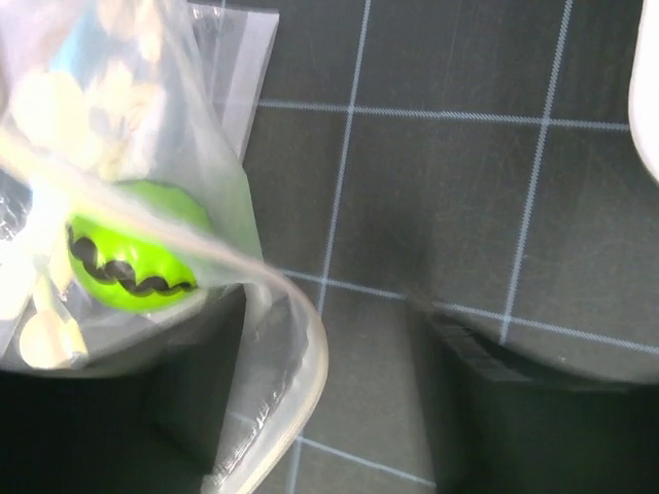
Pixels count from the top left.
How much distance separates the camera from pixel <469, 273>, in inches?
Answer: 9.0 in
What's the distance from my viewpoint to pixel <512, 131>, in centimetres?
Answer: 21.7 cm
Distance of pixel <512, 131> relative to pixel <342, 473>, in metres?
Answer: 0.231 m
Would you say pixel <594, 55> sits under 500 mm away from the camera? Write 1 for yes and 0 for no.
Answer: 1
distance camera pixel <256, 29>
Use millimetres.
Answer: 265 mm
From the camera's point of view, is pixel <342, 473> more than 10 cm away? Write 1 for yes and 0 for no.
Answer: 1
